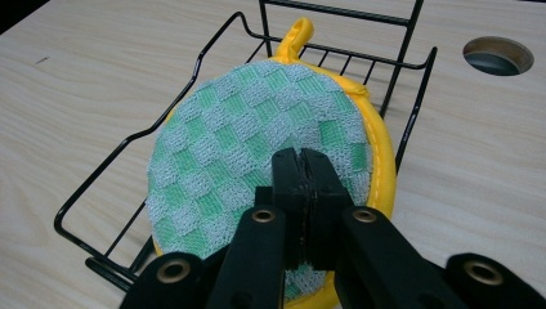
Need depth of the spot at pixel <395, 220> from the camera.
170 millimetres

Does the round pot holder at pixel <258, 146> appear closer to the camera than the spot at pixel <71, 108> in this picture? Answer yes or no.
yes

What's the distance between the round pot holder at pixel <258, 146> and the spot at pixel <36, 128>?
256 millimetres

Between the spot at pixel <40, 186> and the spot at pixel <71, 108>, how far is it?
83 millimetres

